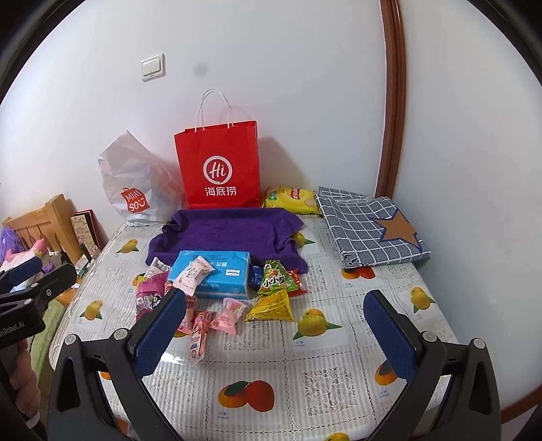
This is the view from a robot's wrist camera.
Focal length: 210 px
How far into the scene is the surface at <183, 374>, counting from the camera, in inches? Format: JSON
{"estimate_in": 10}
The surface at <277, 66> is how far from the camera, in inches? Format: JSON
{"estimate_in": 20}
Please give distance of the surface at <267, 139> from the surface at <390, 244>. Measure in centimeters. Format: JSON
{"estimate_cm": 49}
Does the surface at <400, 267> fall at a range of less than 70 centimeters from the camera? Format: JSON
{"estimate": true}
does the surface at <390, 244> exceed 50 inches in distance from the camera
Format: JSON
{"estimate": false}
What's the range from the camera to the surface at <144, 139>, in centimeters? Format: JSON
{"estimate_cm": 58}
